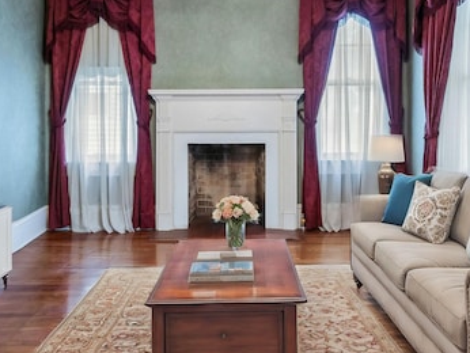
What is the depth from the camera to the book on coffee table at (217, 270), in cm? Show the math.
Opposite edges: (188, 271), (254, 271)
True span parallel to the image plane ≈ 33.6 cm
Span in the image = 254 - 188 = 66 px
Focal length ≈ 550 px
Distance = focal length * true span / span in the image = 550 * 33.6 / 66 = 280.0 cm
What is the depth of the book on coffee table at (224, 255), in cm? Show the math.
Opposite edges: (196, 256), (252, 254)
True span parallel to the image plane ≈ 32.8 cm
Span in the image = sqrt((252 - 196)^2 + (256 - 254)^2) = 56 px
Distance = focal length * true span / span in the image = 550 * 32.8 / 56 = 322.1 cm
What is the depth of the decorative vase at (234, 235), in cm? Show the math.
Opposite edges: (235, 218), (235, 249)
True span parallel to the image plane ≈ 18.1 cm
Span in the image = 249 - 218 = 31 px
Distance = focal length * true span / span in the image = 550 * 18.1 / 31 = 321.1 cm
